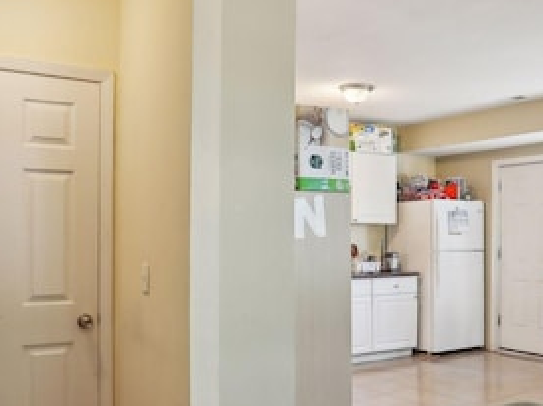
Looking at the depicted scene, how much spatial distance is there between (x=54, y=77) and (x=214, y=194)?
3.63ft

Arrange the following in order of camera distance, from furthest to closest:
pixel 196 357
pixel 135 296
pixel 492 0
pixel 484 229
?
pixel 484 229 → pixel 492 0 → pixel 135 296 → pixel 196 357

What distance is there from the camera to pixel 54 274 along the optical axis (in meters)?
2.91

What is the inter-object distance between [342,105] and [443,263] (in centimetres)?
196

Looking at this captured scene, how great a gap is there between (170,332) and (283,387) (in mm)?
512

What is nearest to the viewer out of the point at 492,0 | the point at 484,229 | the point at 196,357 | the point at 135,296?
the point at 196,357

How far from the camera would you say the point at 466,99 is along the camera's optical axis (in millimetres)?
5650

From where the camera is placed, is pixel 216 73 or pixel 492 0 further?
pixel 492 0

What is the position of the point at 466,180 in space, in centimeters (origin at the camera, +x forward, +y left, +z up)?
(706, -226, 26)

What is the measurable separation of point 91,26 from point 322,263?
1.51 meters

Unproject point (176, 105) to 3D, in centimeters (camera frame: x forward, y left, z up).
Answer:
(241, 34, 35)

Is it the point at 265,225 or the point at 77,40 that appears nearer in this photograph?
the point at 265,225

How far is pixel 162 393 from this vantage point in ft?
8.06

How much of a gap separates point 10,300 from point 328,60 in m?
2.72

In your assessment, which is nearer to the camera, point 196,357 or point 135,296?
point 196,357

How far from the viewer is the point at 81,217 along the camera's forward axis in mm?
2980

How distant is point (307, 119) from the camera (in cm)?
299

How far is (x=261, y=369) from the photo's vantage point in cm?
248

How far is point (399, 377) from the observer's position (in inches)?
214

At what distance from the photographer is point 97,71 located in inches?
119

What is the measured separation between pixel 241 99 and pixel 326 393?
1324mm

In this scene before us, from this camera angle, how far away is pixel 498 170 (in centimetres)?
671

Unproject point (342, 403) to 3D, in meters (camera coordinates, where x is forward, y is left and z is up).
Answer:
(2.80, -0.33, -0.91)
